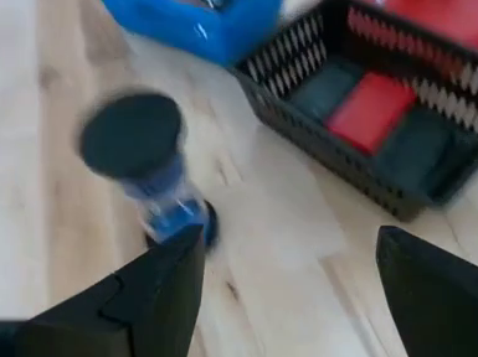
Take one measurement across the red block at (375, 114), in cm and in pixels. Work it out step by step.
Real size: about 3.8 cm
Edges: (349, 94), (393, 127)
Size in pixels = sqrt((393 - 349)^2 + (127 - 94)^2) = 55 px
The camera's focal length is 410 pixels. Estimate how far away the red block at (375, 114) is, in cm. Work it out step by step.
Depth = focal length * real size / size in pixels = 410 * 3.8 / 55 = 28.3 cm
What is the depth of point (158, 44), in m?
0.36
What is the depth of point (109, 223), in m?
0.26
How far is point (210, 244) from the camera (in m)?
0.24
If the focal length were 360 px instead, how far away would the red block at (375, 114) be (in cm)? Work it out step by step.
Depth = focal length * real size / size in pixels = 360 * 3.8 / 55 = 24.9 cm
